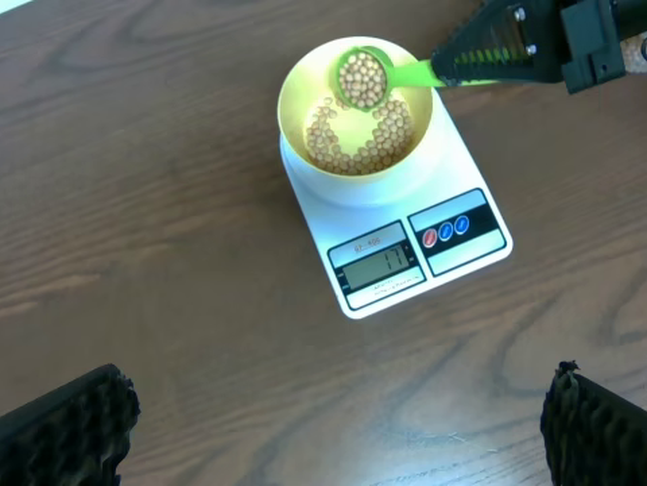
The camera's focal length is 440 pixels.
Seen from the camera, of the point at <458, 280> and the point at <61, 207> the further one is the point at <61, 207>.
When the point at <348, 236> and the point at <465, 30> are compared by distance to the camera, the closer is the point at <465, 30>.
As the crow flies, the point at <131, 373> to the point at <348, 236> is 221 mm.
The camera is separated from the point at <332, 127> by 373 mm.
From the viewpoint of this photo, the point at <131, 373> is 385 mm away.
From the look of it, the point at <506, 361> is 346 mm from the camera.
